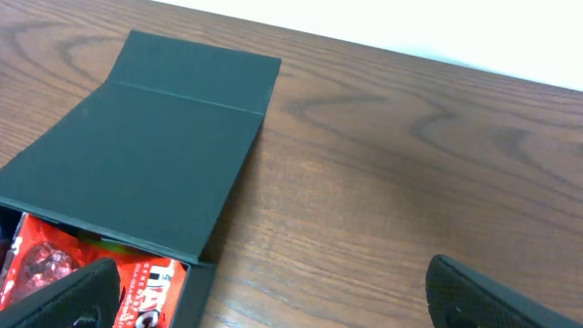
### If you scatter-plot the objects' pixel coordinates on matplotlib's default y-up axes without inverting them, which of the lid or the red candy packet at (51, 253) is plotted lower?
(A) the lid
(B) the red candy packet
A

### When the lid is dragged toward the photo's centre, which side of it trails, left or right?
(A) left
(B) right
A

